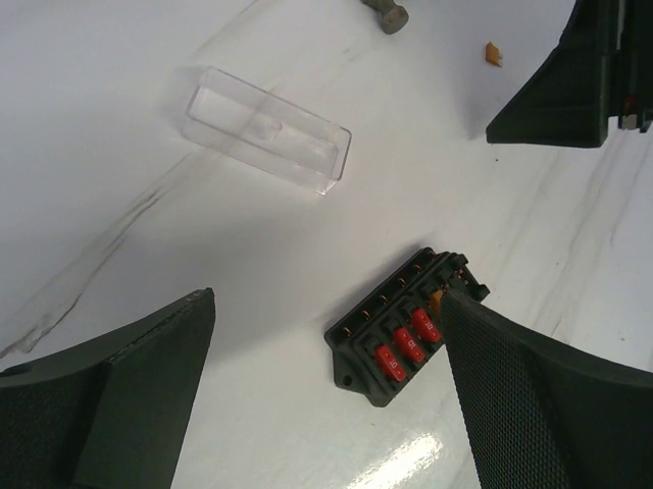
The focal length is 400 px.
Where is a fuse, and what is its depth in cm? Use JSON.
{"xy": [409, 348], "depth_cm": 20.6}
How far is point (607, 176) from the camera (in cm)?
37.8
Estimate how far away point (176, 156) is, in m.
0.222
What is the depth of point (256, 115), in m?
0.241
